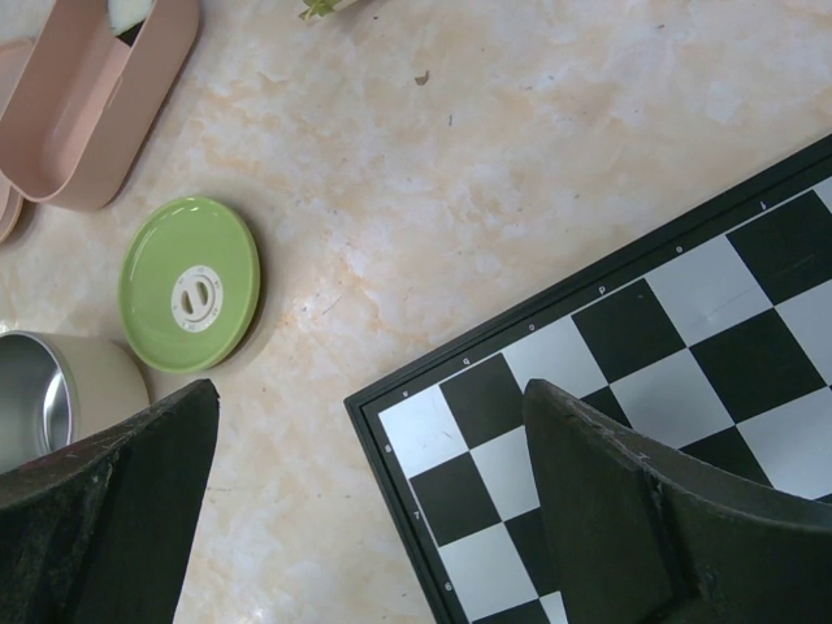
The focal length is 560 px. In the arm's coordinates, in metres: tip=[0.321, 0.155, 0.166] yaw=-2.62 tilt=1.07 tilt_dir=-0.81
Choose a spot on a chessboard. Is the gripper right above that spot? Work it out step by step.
Chessboard: at (744, 325)
Spot straight below the gripper: (482, 398)
Offset right in the picture ≈ 0.111 m
Offset up in the picture ≈ 0.030 m
Picture right, in the arm's axes = (cos(yaw), sin(yaw)) = (cos(-2.62), sin(-2.62)) = (-0.867, -0.498)
Picture up, in the arm's axes = (-sin(yaw), cos(yaw)) = (0.498, -0.867)
Move = offset right · picture right + offset up · picture up = 0.111 · (-0.867, -0.498) + 0.030 · (0.498, -0.867) = (-0.081, -0.081) m
Goal = tip + move = (0.321, 0.155) + (-0.081, -0.081) = (0.240, 0.074) m
Distance to move = √((-0.081)² + (-0.081)²) = 0.115 m
Lined up (within 0.02 m)? 0.115 ≥ 0.02, so no
